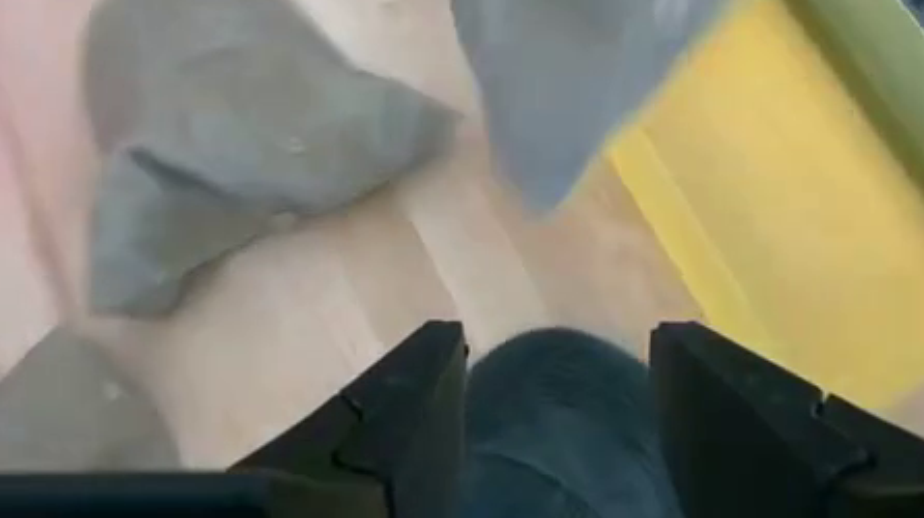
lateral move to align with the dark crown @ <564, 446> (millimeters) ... 24 to the right
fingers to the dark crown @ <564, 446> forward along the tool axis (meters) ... 0.173
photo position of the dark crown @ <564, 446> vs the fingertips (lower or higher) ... lower
